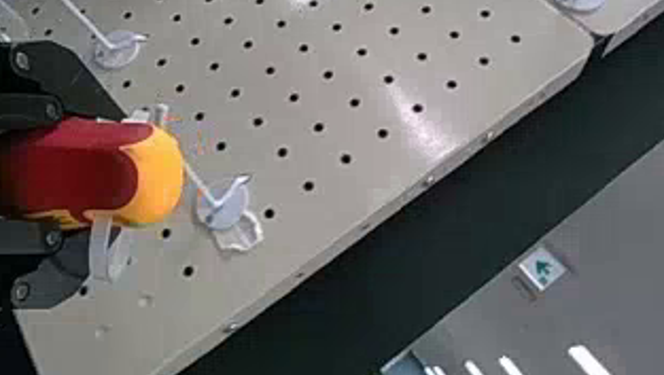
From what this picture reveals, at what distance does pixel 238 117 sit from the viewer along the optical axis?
1.003 feet

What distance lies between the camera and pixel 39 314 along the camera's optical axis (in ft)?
0.888

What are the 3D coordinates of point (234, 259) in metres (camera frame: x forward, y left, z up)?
(0.272, 0.058, -0.042)

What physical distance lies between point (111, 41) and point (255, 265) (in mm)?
206

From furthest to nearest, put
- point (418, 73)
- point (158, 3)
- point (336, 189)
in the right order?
point (158, 3), point (418, 73), point (336, 189)

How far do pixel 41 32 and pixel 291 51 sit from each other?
8.07 inches

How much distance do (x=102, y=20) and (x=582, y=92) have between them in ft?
1.185

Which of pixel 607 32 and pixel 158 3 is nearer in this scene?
pixel 607 32

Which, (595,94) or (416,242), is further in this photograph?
(595,94)

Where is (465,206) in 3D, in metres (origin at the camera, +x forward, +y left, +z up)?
(0.303, -0.086, -0.012)

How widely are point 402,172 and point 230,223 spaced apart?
108 millimetres

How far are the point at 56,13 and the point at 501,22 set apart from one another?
0.341 metres

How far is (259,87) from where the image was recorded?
1.024 feet

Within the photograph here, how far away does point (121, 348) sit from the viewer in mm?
259

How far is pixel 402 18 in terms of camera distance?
0.324m

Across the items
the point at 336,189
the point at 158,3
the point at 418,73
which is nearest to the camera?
the point at 336,189

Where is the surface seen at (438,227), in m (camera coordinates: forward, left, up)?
(0.300, -0.068, -0.026)

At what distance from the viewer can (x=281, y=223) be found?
277 mm

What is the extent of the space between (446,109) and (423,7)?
0.085 m

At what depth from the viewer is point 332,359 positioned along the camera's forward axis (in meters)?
0.278

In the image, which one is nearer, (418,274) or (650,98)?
(418,274)

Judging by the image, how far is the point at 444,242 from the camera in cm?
29.7

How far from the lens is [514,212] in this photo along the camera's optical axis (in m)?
0.300
